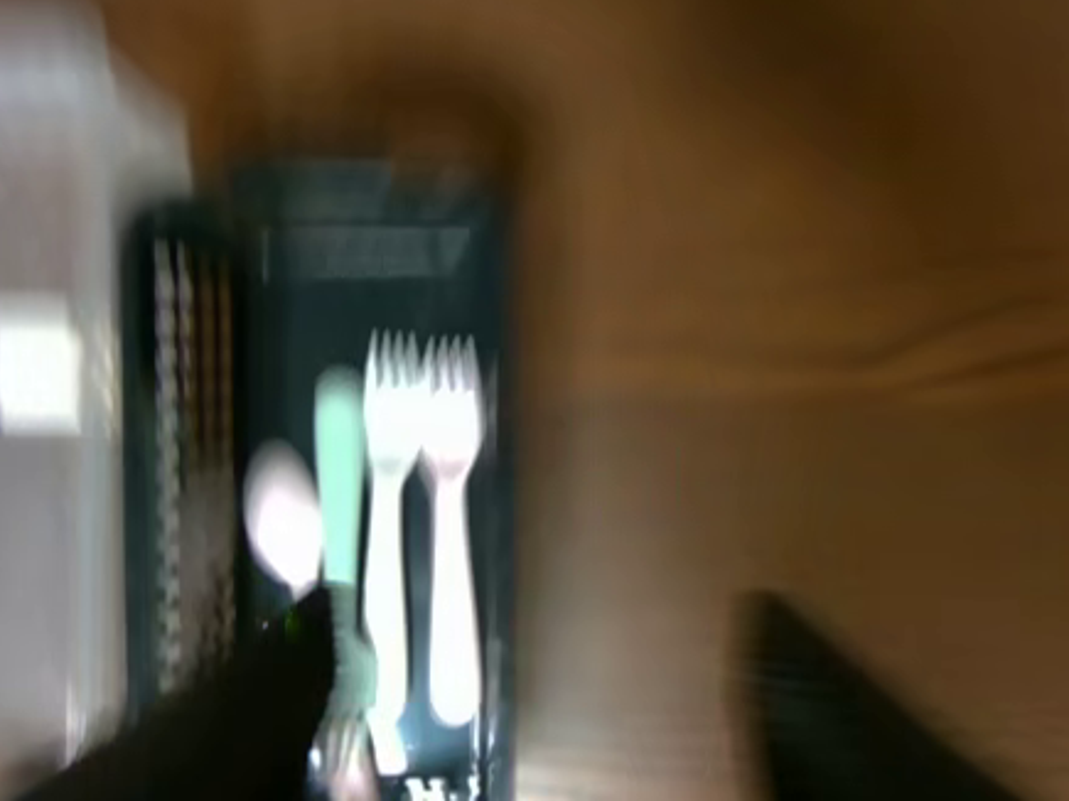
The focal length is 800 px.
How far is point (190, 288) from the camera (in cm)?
31.5
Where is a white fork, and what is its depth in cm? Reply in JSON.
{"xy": [453, 441], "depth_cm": 35.2}
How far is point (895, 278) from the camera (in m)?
0.357
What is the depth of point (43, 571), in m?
0.361
